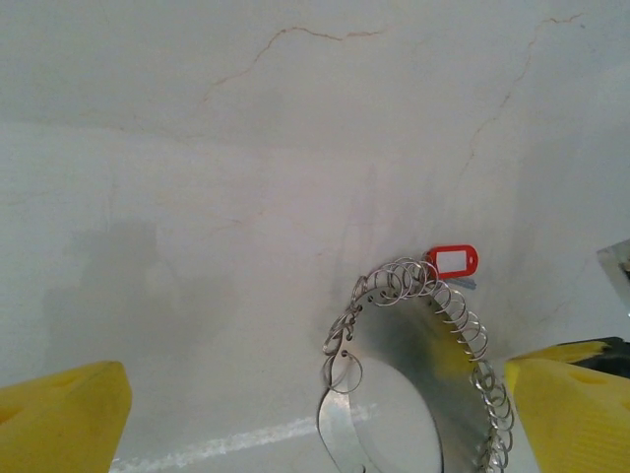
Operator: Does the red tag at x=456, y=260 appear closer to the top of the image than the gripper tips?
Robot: yes
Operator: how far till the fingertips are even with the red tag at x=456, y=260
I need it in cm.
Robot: around 16.8 cm
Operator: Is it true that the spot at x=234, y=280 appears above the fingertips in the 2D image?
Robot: yes
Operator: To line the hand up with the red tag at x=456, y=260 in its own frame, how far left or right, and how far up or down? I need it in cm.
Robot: right 9.6 cm, down 6.1 cm
